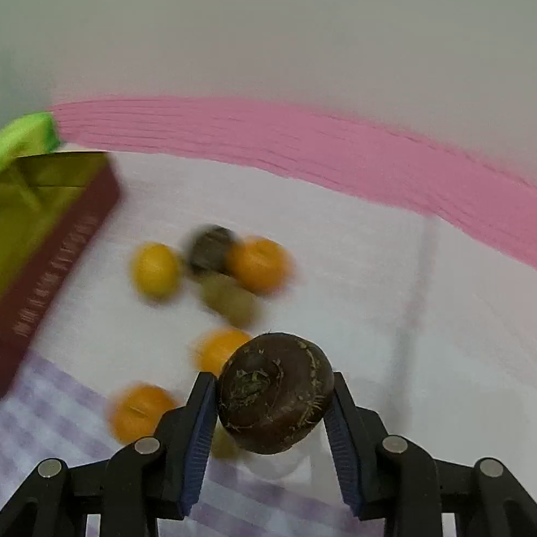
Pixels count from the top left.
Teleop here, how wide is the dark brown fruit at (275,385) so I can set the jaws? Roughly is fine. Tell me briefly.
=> Approximately 4 centimeters.
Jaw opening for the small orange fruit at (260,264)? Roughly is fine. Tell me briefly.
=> roughly 4 centimeters
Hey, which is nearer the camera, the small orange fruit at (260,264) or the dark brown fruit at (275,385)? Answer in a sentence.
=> It looks like the dark brown fruit is nearer.
